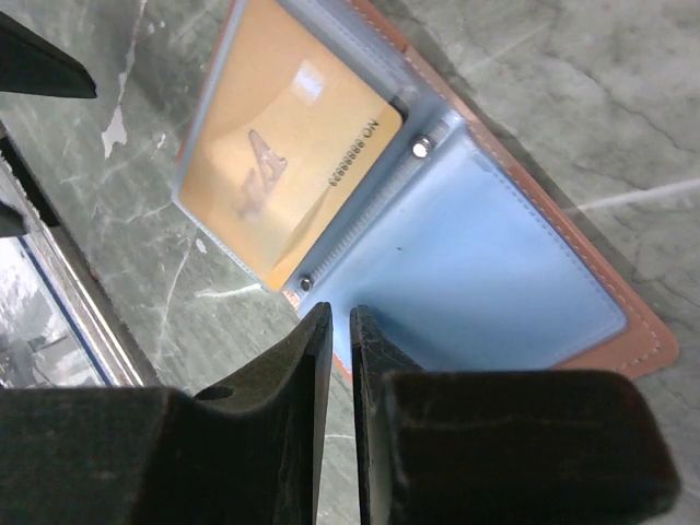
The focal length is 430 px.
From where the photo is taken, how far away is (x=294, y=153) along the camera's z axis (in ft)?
0.426

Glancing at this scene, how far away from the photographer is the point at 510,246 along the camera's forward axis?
0.112 metres

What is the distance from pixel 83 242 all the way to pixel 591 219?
0.320 meters

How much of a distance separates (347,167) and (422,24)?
0.139 feet

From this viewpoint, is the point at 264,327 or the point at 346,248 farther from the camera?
the point at 264,327

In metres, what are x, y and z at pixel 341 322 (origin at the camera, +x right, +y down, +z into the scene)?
(-0.006, 0.023, 0.157)

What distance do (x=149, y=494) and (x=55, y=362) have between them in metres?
0.536

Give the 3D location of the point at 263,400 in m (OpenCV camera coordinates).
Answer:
(-0.015, 0.022, 0.067)

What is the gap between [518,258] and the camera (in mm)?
111

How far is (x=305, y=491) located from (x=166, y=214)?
0.178 m

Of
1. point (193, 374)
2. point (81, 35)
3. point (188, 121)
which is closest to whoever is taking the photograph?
point (188, 121)

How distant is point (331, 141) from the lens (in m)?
0.122

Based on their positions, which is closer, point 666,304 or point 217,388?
point 217,388

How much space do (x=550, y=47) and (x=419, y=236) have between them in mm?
57

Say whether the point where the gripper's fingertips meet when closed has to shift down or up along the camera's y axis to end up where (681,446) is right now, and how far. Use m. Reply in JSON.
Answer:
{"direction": "down", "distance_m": 0.030}

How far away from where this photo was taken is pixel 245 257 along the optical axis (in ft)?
0.526

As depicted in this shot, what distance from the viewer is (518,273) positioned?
113mm

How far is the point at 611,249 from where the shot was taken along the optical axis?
10.3 cm

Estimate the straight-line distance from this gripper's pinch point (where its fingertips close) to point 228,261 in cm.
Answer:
7.8

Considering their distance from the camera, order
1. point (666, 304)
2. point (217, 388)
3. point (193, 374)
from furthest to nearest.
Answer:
point (193, 374), point (666, 304), point (217, 388)

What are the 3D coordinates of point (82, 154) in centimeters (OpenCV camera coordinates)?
(-16.8, -6.4, 25.9)

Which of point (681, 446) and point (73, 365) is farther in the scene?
point (73, 365)

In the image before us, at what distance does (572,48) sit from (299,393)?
0.093 m

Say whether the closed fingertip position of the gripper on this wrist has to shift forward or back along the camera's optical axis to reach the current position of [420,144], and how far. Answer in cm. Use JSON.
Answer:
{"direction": "back", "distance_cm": 3.1}

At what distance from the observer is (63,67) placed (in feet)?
0.519

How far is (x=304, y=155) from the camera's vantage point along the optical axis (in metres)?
0.128

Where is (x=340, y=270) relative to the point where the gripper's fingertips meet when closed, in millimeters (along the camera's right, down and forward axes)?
(-3, -13, -1)
